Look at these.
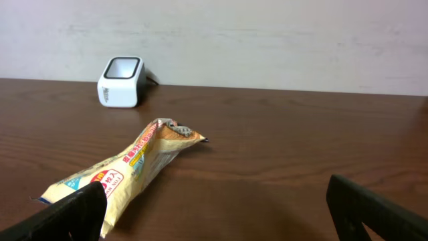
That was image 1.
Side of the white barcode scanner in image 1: left.
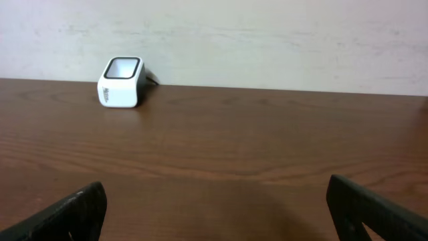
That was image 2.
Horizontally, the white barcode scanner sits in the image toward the left.
